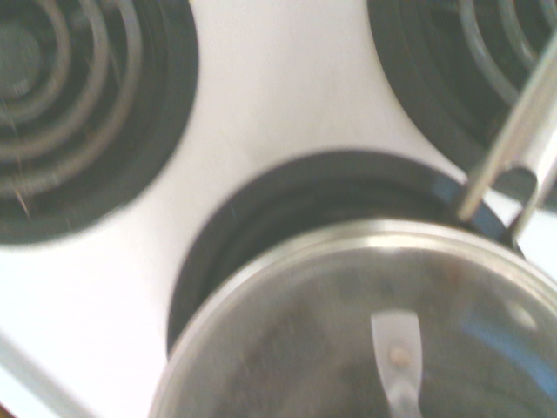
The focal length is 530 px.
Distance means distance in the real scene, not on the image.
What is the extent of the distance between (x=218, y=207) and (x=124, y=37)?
0.099 meters

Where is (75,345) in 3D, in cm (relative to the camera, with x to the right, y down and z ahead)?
(-10.3, 7.1, 26.9)

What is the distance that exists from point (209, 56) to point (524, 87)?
0.165 m

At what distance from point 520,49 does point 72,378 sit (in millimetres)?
285

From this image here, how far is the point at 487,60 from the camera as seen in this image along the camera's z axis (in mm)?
277

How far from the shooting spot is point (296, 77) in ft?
0.918

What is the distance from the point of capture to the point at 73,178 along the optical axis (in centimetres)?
26.8

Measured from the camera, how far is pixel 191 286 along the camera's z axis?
266mm

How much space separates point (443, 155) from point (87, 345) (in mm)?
206

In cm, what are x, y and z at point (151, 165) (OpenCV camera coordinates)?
(-6.6, -2.0, 27.2)

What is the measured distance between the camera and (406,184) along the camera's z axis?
26.9cm

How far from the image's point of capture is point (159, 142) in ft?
0.894

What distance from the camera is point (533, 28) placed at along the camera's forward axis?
10.98 inches

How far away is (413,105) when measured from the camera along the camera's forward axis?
275 millimetres

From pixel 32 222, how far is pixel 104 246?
37 millimetres

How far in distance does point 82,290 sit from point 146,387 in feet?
0.194

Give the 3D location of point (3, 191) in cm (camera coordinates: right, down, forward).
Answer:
(-13.8, -0.6, 26.6)

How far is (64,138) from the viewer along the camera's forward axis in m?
0.267
